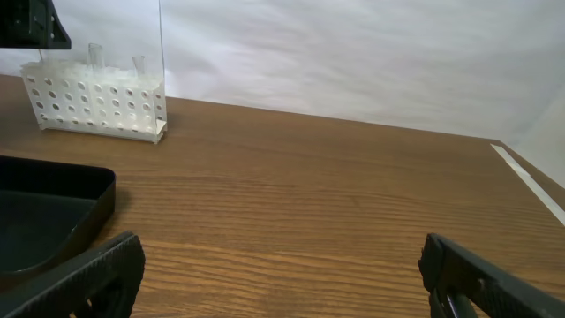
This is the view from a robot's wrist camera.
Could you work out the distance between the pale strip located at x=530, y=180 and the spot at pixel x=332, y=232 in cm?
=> 45.7
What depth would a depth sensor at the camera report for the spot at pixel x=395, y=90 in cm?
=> 61.6
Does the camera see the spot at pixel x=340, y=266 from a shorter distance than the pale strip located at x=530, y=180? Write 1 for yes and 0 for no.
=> 1
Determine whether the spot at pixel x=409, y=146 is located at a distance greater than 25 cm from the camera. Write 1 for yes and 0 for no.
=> 1
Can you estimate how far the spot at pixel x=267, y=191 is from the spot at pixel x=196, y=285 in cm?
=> 16.2
